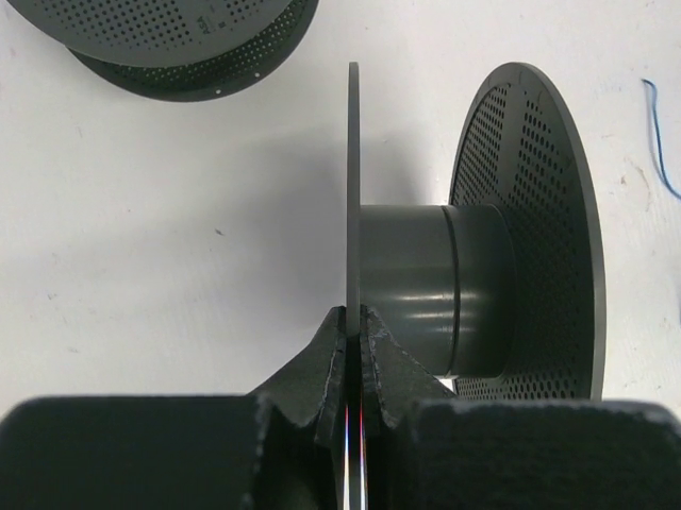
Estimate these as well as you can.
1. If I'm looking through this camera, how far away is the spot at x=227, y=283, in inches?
13.1 in
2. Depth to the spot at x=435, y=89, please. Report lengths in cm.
33.6 cm
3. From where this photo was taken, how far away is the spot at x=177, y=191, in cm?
33.1 cm
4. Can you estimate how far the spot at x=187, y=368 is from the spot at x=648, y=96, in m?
0.401 m
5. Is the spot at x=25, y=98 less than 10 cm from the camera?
no
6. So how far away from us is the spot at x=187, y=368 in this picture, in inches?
13.0 in
